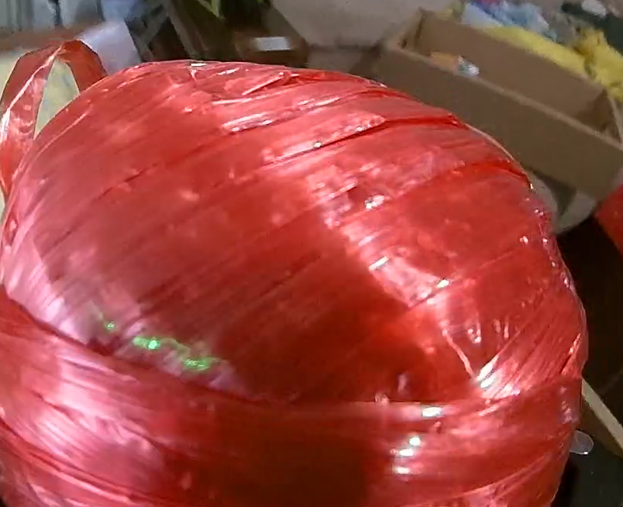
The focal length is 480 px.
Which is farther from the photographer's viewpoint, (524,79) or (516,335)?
(524,79)

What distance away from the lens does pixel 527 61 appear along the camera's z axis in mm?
703

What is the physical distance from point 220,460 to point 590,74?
0.93m

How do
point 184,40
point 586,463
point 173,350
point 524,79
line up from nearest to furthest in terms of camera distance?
point 173,350, point 586,463, point 184,40, point 524,79

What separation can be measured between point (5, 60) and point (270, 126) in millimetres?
324

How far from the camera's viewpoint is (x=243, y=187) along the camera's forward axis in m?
0.06

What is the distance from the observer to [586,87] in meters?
0.68

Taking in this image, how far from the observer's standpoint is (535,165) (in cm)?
60.2

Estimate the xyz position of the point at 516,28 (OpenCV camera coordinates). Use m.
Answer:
(0.371, -0.389, 0.726)

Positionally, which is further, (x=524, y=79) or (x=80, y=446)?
(x=524, y=79)

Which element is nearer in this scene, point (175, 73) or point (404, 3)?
point (175, 73)

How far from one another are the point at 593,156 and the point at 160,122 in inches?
25.32

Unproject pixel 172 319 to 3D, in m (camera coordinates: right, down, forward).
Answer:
(-0.015, 0.007, 0.051)

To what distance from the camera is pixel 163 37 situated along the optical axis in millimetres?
588

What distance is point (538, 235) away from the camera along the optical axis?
6.7 centimetres

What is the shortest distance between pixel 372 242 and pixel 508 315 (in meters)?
0.02

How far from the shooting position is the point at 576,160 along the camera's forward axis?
568 mm

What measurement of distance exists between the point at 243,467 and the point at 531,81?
833 millimetres

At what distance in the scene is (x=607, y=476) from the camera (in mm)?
68

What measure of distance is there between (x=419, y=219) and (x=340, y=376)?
0.85 inches

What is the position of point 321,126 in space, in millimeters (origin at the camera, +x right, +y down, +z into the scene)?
(1, -17, 62)

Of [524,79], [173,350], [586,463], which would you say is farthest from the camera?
[524,79]

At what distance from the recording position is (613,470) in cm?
6.9
